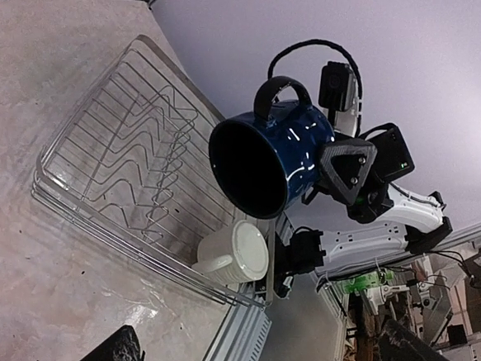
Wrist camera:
Operator: Before grasping the navy mug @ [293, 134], what lateral and vertical alignment move is needed?
A) right 2.9 cm / down 3.4 cm
B) left 2.9 cm / up 3.4 cm
C) left 2.9 cm / down 3.4 cm
D) right 2.9 cm / up 3.4 cm
Robot: D
Operator: How far off is the navy mug from whoever took this picture?
A) 41.2 cm
B) 11.5 cm
C) 21.7 cm
D) 6.1 cm
Robot: C
Operator: is the dish rack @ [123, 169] more right than the gripper fingers
A) No
B) Yes
Robot: A
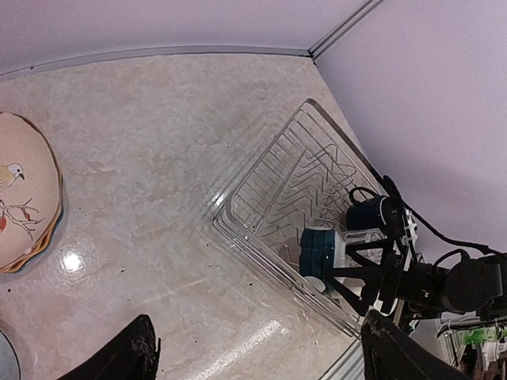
Operator: How far off is the top plate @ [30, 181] from whoever took this picture?
A) 15.7 cm
B) 26.5 cm
Robot: B
Operator: is the top plate more right than the gripper fingers
A) Yes
B) No
Robot: B
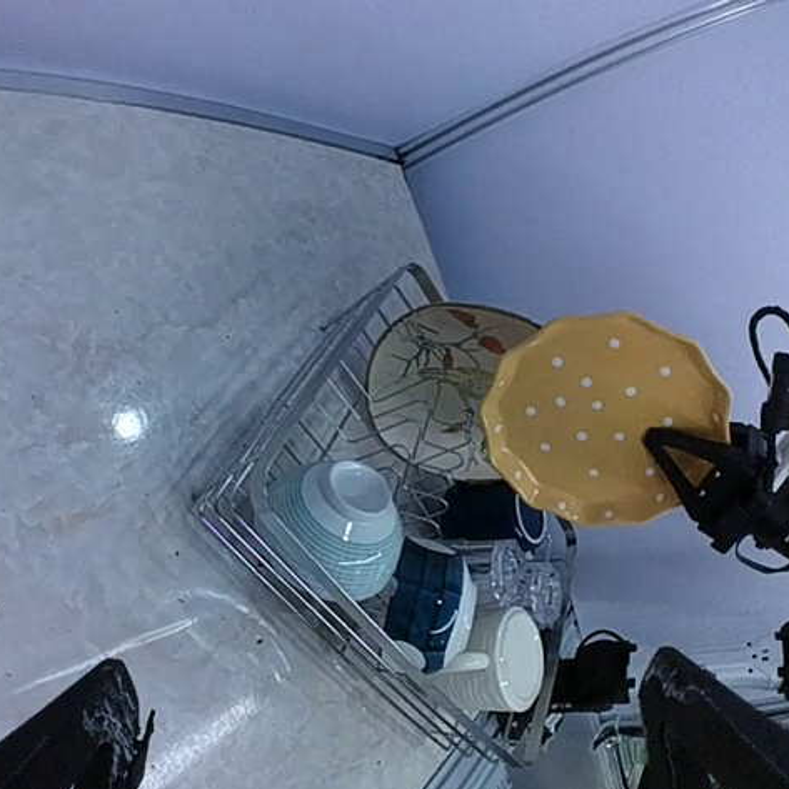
Operator: How far off is the plate @ [576, 396] from whoever took this picture?
A) 9.4 cm
B) 25.8 cm
C) 42.7 cm
D) 15.6 cm
Robot: C
Operator: is the plate @ [576, 396] more right than the gripper fingers
A) No
B) Yes
Robot: B
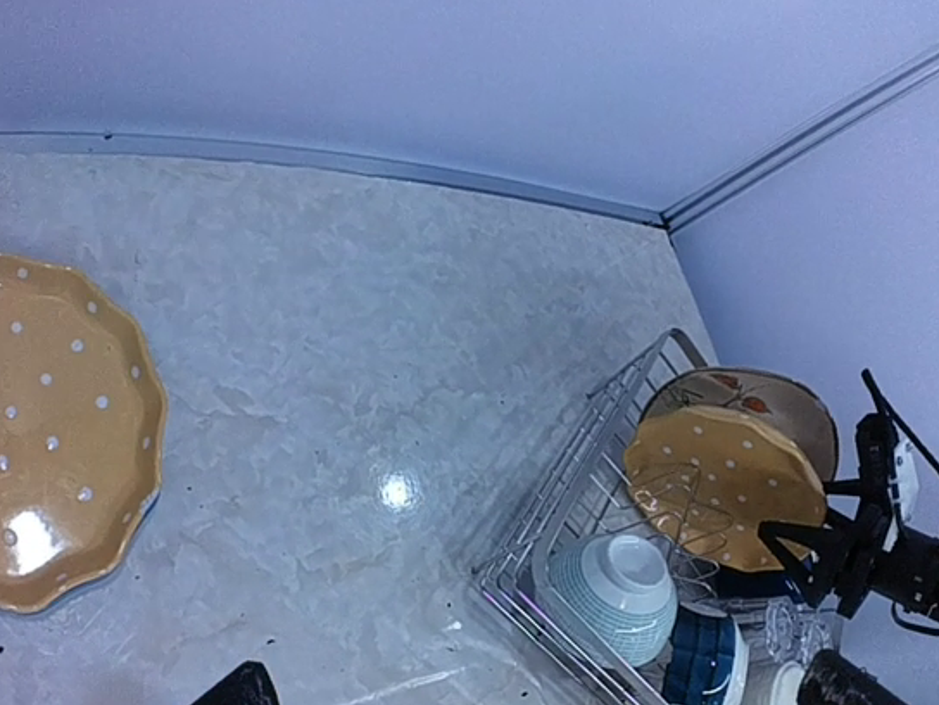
Operator: How far off is the plate @ [69, 403] from whoever took this picture?
A) 27.1 cm
B) 57.5 cm
C) 121.9 cm
Robot: A
Operator: is the plate @ [69, 403] more right than the gripper fingers
A) Yes
B) No
Robot: B
